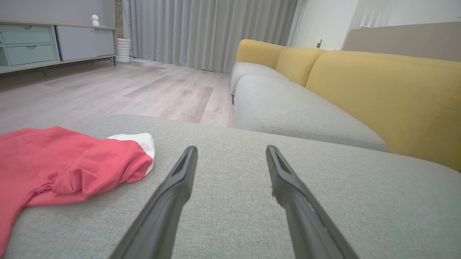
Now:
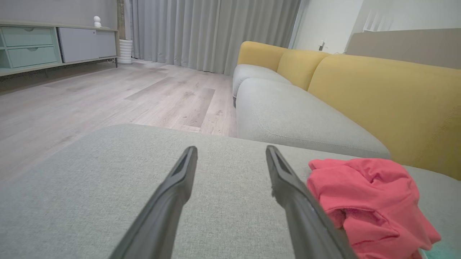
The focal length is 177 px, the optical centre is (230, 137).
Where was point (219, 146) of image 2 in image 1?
[216, 134]
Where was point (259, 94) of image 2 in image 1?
[256, 89]
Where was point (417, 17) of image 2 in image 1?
[413, 12]
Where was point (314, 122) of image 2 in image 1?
[311, 115]
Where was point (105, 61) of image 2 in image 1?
[103, 60]
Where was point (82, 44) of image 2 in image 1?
[80, 43]
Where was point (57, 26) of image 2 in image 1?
[55, 24]
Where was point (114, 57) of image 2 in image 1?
[112, 56]
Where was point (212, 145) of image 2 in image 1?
[209, 132]
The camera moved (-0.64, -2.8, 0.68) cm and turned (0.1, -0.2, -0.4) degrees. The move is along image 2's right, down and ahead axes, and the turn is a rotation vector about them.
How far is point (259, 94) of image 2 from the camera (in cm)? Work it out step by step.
Same point in image 1: (256, 89)
Lens distortion: small
With the camera's turn undone = (256, 89) rotated by (-0.1, 0.2, 0.4) degrees = (257, 89)
Parallax in y = 89 - 94 = -5 px, too small to triangulate
Depth by eye ≈ 101.8 cm
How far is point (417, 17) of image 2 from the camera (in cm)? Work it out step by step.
Same point in image 1: (413, 12)
Lens distortion: too large to triangulate
Depth by eye ≈ 111.3 cm
